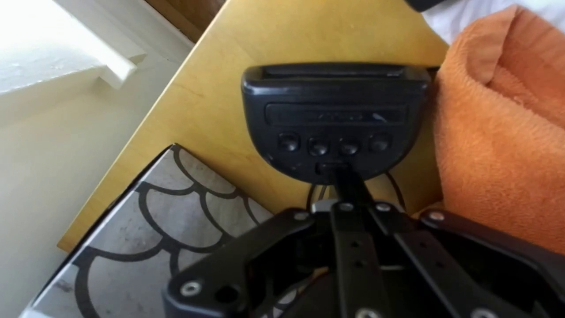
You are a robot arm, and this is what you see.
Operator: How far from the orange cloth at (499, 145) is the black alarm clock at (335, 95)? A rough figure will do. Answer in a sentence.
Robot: Taking depth into account, the black alarm clock and the orange cloth are 8 centimeters apart.
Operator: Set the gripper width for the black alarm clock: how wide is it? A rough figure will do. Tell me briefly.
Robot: In reality, the black alarm clock is 5 centimeters wide.
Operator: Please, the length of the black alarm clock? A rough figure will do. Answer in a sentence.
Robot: From one end to the other, the black alarm clock is roughly 9 centimeters.
